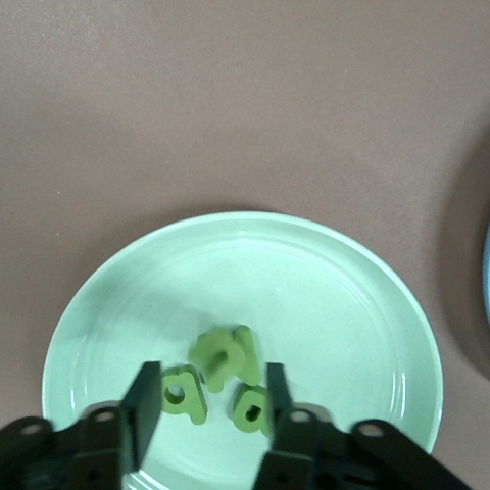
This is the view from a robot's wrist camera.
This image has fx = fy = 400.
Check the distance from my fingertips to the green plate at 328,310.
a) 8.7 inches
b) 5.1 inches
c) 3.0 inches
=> c
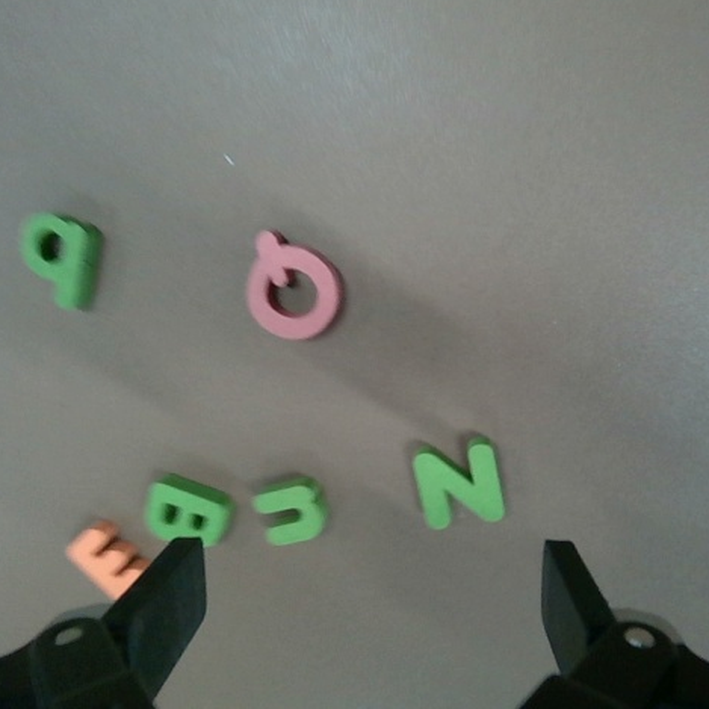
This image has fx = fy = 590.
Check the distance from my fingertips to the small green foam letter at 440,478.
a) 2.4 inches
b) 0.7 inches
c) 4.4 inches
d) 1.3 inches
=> a
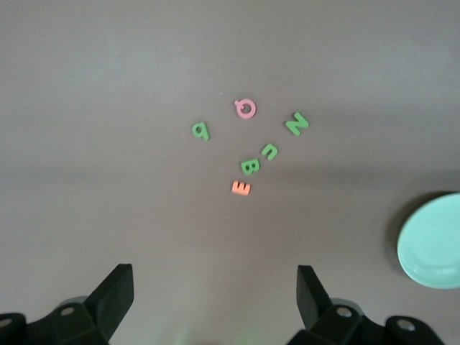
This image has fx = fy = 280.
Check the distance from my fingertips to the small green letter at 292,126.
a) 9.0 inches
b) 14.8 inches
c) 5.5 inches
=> b
